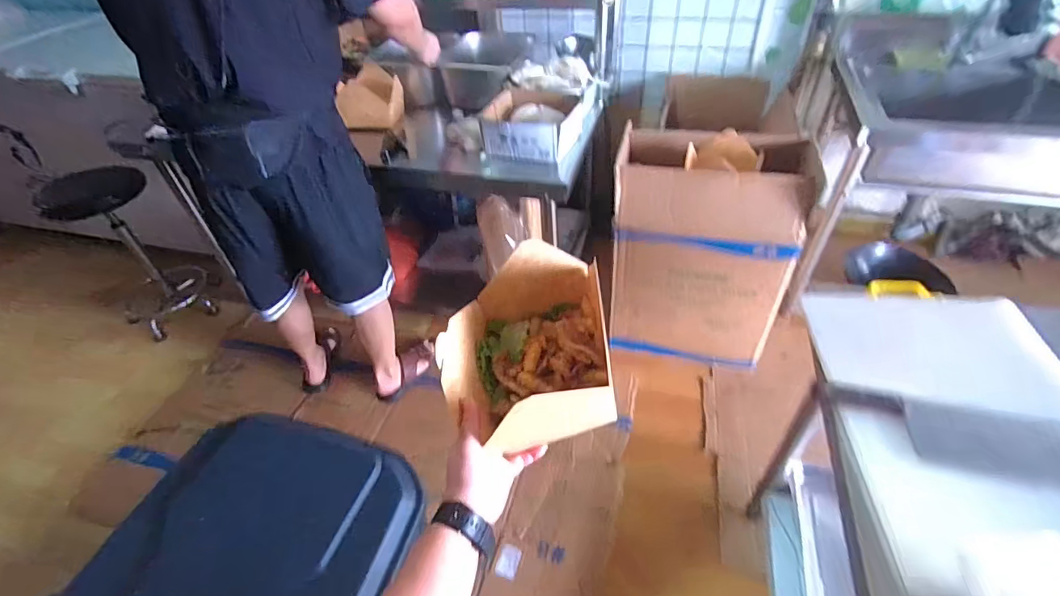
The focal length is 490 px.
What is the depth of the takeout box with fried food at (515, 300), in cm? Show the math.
Endpoints: (525, 240), (525, 450)
Real size ≈ 23.4 cm
Size in the image = 450 - 240 = 210 px
Distance = focal length × real size / size in the image = 490 × 23.4 / 210 = 54.6 cm
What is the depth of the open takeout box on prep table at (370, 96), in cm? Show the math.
Endpoints: (370, 62), (370, 131)
Real size ≈ 20.2 cm
Size in the image = 131 - 62 = 69 px
Distance = focal length × real size / size in the image = 490 × 20.2 / 69 = 143.4 cm
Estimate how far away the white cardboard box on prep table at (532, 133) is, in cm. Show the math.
Endpoints: (480, 128), (581, 128)
Real size ≈ 26.9 cm
Size in the image = 581 - 480 = 101 px
Distance = focal length × real size / size in the image = 490 × 26.9 / 101 = 130.5 cm
